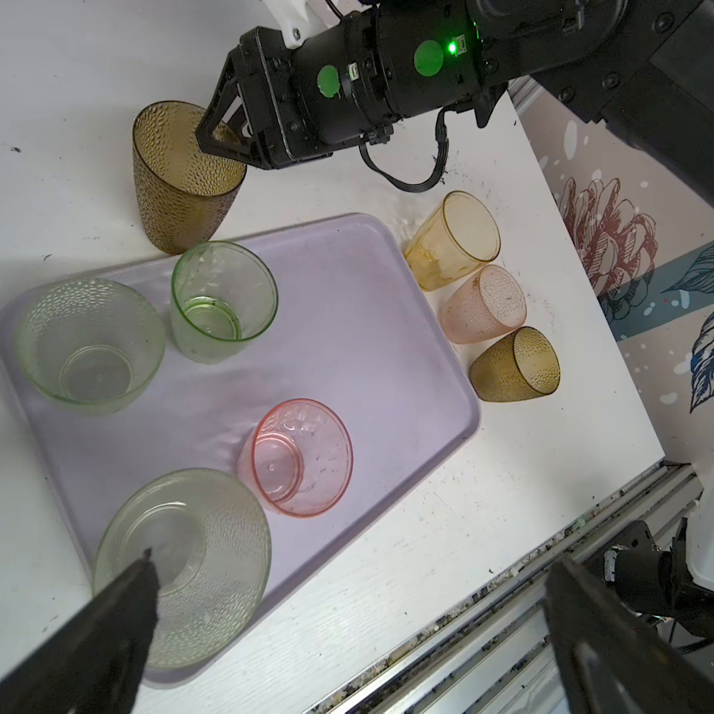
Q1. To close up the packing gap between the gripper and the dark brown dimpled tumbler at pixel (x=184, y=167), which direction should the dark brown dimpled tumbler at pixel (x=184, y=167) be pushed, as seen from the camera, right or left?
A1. right

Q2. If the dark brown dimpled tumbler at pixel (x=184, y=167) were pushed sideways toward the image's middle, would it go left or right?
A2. right

